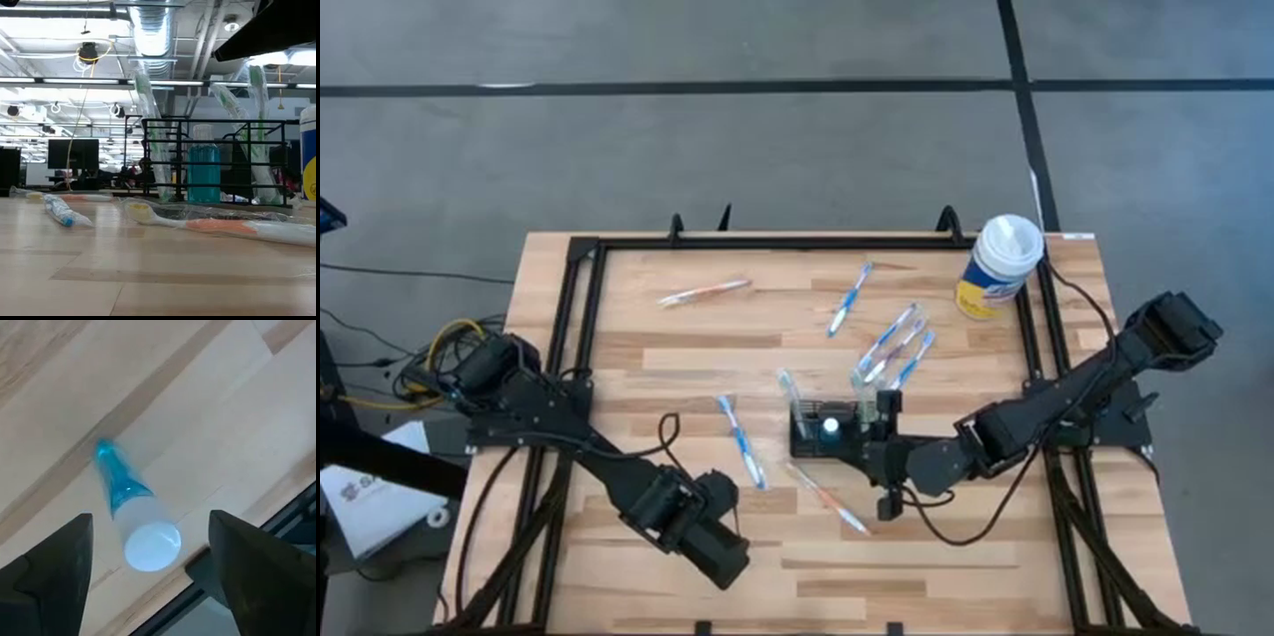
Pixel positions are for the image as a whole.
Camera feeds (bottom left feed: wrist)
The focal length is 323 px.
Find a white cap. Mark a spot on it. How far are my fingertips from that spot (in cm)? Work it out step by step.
Where the fingertips would meet: pixel (154, 516), depth ≈ 11.0 cm
White cap: pixel (132, 522), depth ≈ 12.1 cm
Ahead = object depth − fingertip depth = 12.1 − 11.0 = 1.1 cm
Right of the fingertips ≈ -0.7 cm
Down from the fingertips ≈ 0.4 cm
Distance = √(ahead² + right² + down²) = √(1.1² + (-0.7)² + 0.4²) = 1.4 cm
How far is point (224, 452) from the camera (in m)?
0.213
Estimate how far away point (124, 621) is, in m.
0.246
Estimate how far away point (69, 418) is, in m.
0.186
